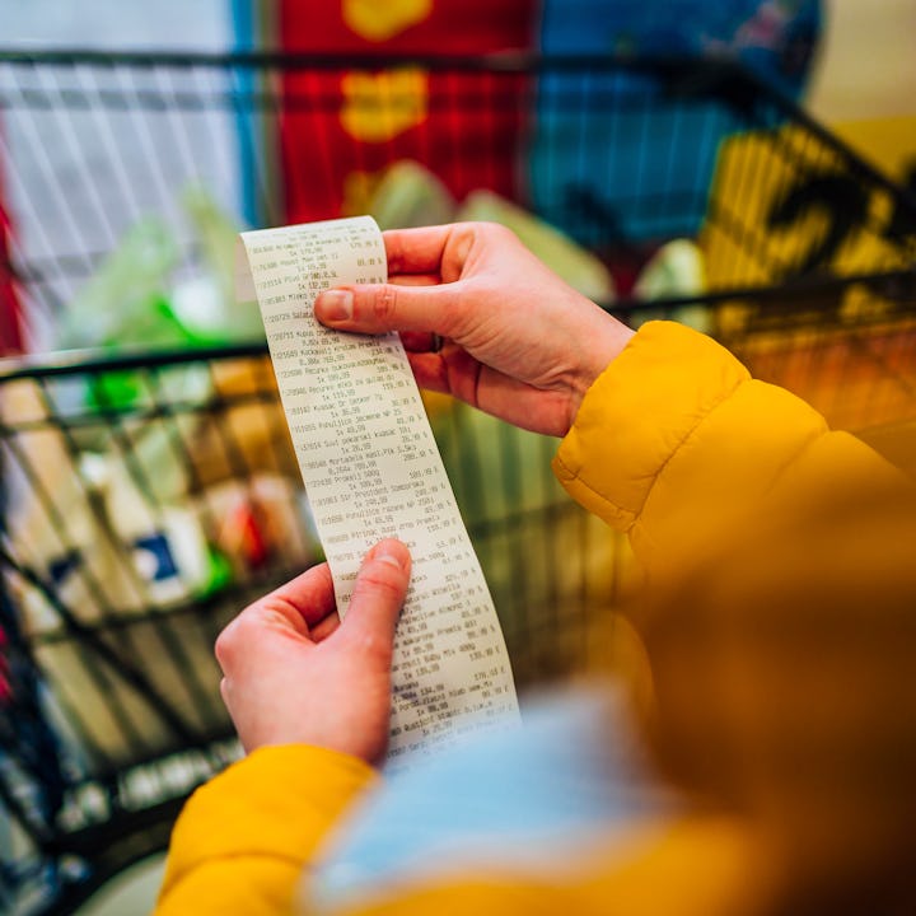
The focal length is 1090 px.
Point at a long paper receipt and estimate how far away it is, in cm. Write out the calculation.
Location: (378, 480)
Edges: (286, 228), (466, 732)
Size in the image = sqrt((466 - 286)^2 + (732 - 228)^2) = 535 px
Physical size: about 29.0 cm
Depth = focal length * physical size / size in the image = 1090 * 29.0 / 535 = 59.1 cm
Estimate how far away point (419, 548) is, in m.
0.58
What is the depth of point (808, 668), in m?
0.36
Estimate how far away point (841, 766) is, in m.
0.36
